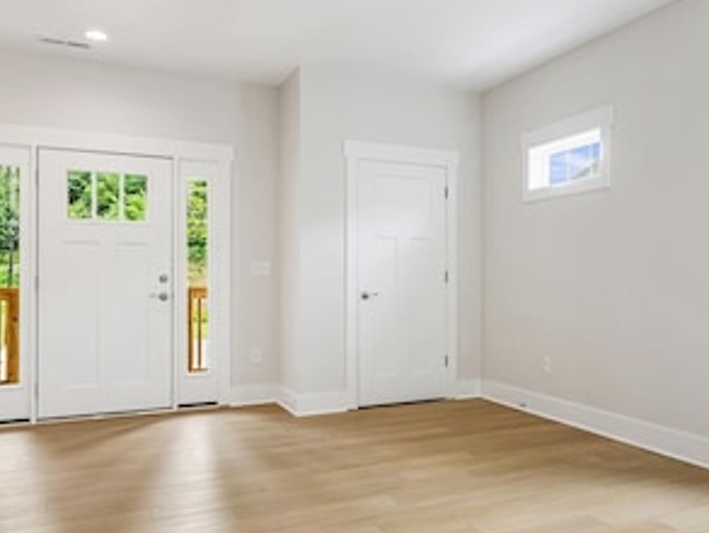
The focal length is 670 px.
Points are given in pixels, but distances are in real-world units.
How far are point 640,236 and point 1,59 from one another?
4.68 m

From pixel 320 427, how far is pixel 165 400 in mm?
1500

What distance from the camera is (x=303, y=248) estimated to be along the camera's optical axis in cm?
553

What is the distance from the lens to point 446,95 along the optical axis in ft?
19.5

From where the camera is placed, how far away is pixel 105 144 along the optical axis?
225 inches

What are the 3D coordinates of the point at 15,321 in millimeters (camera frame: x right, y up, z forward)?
(-2391, -413, 5564)

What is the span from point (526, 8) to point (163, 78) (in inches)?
121

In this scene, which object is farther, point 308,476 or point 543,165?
point 543,165

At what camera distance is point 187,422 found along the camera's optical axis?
17.3ft

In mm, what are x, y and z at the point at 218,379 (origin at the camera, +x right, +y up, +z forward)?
(-1052, -938, 5898)

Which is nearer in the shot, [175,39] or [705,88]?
[705,88]

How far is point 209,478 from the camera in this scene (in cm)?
380

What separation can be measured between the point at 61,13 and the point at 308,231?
6.85 ft

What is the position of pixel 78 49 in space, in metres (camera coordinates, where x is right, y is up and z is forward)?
(-1.90, 1.55, 5.43)

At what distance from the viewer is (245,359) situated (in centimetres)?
597

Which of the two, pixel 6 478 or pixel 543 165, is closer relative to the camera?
pixel 6 478

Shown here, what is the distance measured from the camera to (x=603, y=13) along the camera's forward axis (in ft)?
13.4

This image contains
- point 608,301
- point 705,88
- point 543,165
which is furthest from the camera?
point 543,165

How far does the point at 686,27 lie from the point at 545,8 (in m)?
0.88

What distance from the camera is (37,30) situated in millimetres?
5042

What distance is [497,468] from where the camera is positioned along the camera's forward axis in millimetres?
3666

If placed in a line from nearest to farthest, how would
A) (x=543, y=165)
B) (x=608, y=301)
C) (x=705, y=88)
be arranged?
1. (x=705, y=88)
2. (x=608, y=301)
3. (x=543, y=165)

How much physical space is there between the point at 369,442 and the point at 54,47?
11.8 ft
